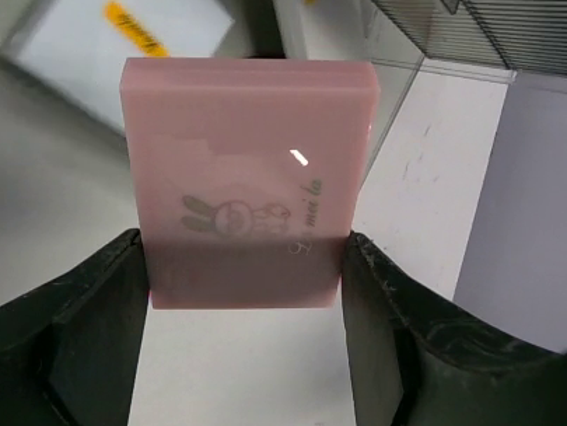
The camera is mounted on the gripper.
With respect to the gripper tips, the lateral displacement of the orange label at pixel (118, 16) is 0.054 meters to the left.
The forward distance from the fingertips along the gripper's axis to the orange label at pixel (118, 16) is 0.107 meters.
